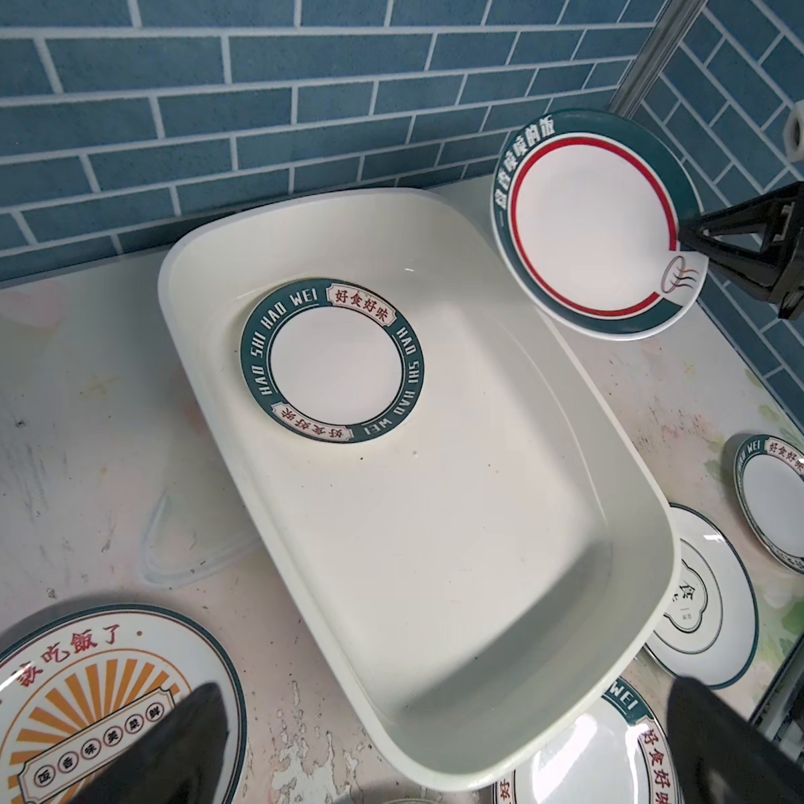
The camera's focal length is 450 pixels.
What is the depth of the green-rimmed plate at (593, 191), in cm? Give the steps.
Actual size ≈ 17.3 cm
Edges: (540, 117), (659, 330)
Apparent size = √((659 − 540)² + (330 − 117)²) = 244 px
Distance from the camera = focal length × actual size / apparent size = 450 × 17.3 / 244 = 31.9 cm
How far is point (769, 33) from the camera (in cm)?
59.6
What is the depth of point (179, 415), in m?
0.405
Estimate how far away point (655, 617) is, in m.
0.375
